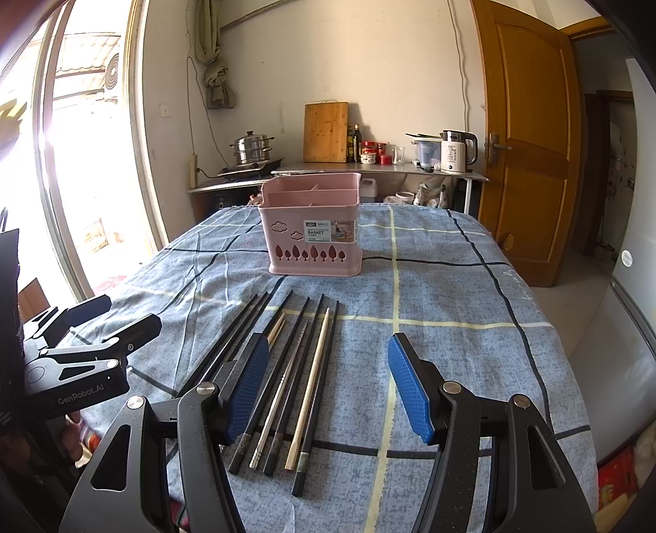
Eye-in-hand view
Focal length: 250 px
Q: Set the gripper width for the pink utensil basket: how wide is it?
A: 13.9 cm
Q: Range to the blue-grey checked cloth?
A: 33.9 cm
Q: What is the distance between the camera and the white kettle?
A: 108.0 cm
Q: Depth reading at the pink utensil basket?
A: 34.3 cm
